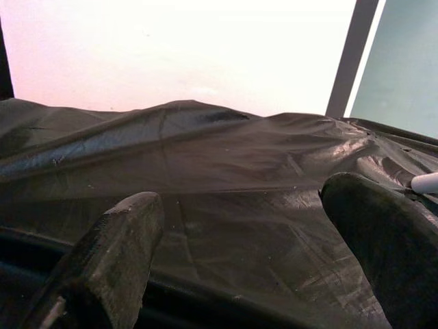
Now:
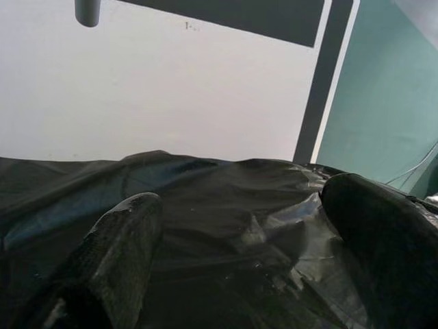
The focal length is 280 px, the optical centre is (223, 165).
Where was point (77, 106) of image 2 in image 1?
[114, 56]
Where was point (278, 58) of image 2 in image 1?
[313, 7]
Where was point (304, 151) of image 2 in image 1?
[336, 109]
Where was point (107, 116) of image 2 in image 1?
[142, 67]
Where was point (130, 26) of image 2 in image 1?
out of view
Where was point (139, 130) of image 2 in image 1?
[173, 82]
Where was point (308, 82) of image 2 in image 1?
[344, 34]
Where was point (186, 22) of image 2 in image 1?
out of view
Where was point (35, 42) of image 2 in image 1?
out of view
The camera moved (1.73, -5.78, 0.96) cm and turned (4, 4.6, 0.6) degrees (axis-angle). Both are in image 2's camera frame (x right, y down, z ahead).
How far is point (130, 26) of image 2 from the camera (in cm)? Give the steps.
Match in image 1: out of view, so can't triangulate
Depth by eye ≈ 47.2 cm
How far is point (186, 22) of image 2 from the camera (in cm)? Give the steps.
Match in image 1: out of view, so can't triangulate
Depth by eye ≈ 50.0 cm
